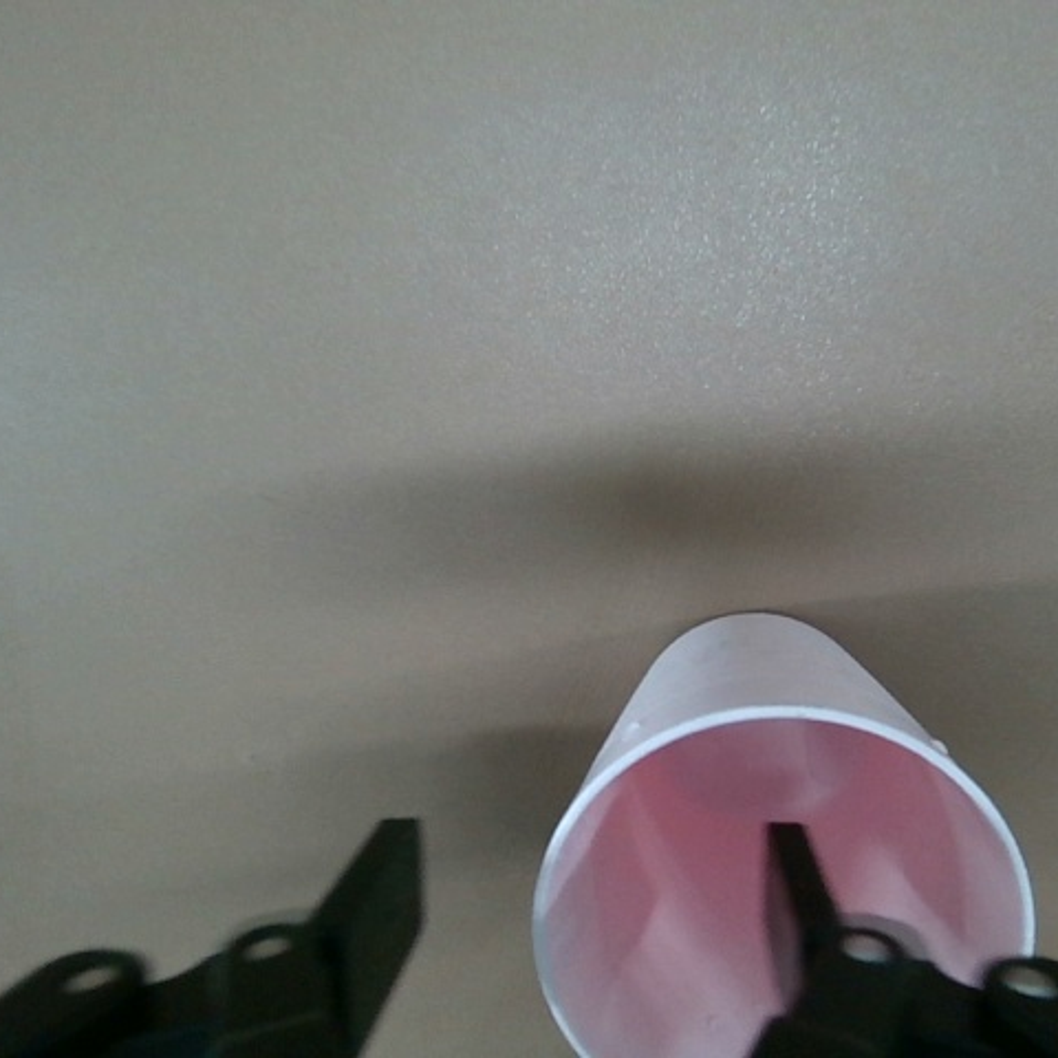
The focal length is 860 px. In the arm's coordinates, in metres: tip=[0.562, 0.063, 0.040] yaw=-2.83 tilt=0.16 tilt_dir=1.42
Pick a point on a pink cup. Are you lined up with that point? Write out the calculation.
Pink cup: at (695, 882)
Going straight down, the gripper lands at: (592, 861)
Offset right in the picture ≈ 0.020 m
Offset up in the picture ≈ -0.017 m
Picture right, in the arm's axes = (cos(yaw), sin(yaw)) = (cos(-2.83), sin(-2.83)) = (-0.952, -0.307)
Picture up, in the arm's axes = (-sin(yaw), cos(yaw)) = (0.307, -0.952)
Move = offset right * picture right + offset up * picture up = 0.020 * (-0.952, -0.307) + (-0.017) * (0.307, -0.952) = (-0.024, 0.010) m
Goal = tip + move = (0.562, 0.063) + (-0.024, 0.010) = (0.538, 0.073) m
Distance to move = sqrt((-0.024)^2 + 0.010^2) = 0.026 m
Lined up (within 0.02 m)? 0.026 >= 0.02, so no
